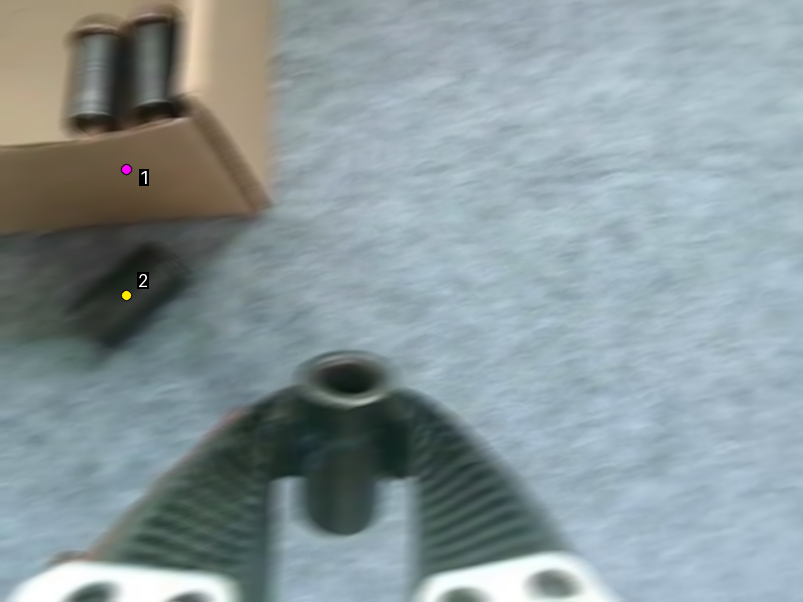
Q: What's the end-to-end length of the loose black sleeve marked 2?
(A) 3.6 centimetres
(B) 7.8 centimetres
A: (A)
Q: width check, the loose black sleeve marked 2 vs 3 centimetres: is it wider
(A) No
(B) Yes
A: (A)
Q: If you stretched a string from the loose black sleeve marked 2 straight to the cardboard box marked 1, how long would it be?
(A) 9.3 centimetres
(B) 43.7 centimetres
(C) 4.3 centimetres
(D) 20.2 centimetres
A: (C)
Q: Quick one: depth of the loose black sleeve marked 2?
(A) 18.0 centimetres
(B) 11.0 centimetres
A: (A)
